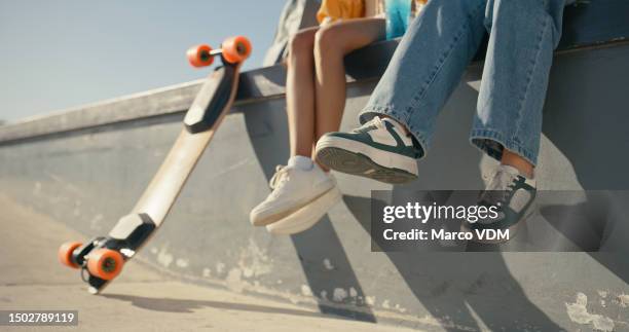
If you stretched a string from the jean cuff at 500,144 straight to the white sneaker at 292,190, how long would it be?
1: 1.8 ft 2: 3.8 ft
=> 1
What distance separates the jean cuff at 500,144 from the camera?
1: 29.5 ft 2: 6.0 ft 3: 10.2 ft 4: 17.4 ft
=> 2
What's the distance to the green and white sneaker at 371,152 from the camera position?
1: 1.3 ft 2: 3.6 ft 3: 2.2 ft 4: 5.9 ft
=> 4
